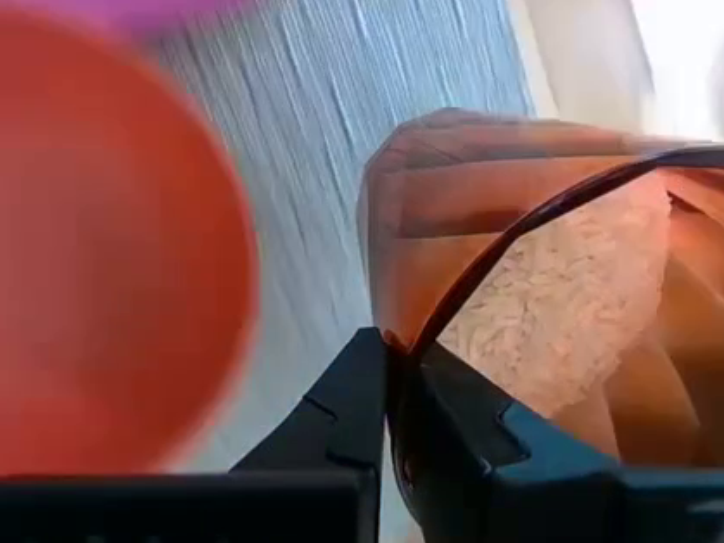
What distance is the spot at pixel x=320, y=272 from the camera at?
=> about 9.9 inches
Say whether the cup at x=612, y=303 is located less than 3 inches from the camera that shot this.
=> no
What's the range from the camera to the spot at pixel x=365, y=424?
=> about 2.7 inches
Would you say the spot at pixel x=325, y=308 lies more than 20 inches from where the camera is?
=> no
Camera distance of the spot at pixel x=154, y=165?
=> about 7.7 inches
Is the spot at pixel x=676, y=101 nearer the camera than the spot at pixel x=322, y=206 is?
=> no
